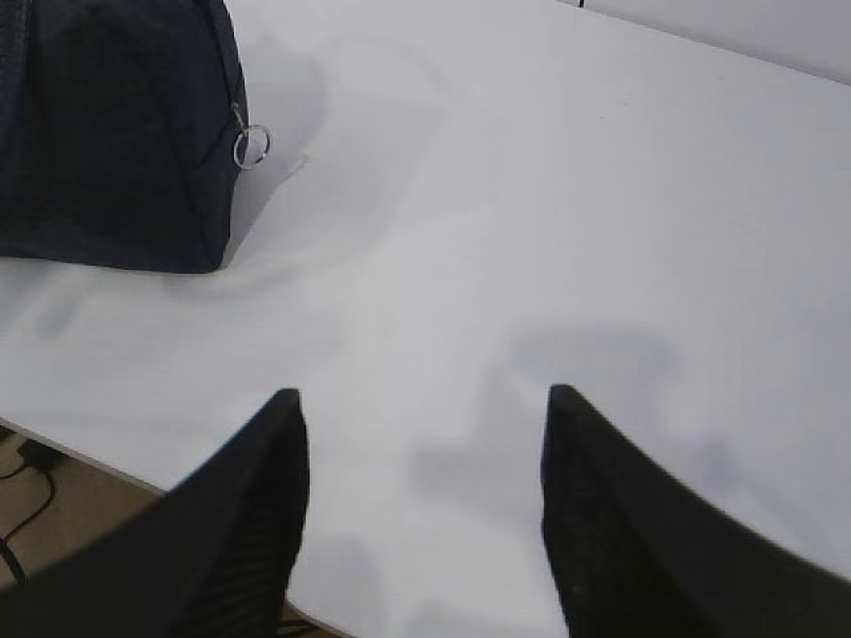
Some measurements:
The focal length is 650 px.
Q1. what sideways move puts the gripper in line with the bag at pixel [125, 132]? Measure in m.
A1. left 0.149 m

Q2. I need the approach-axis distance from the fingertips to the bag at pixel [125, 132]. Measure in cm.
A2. around 24.9 cm

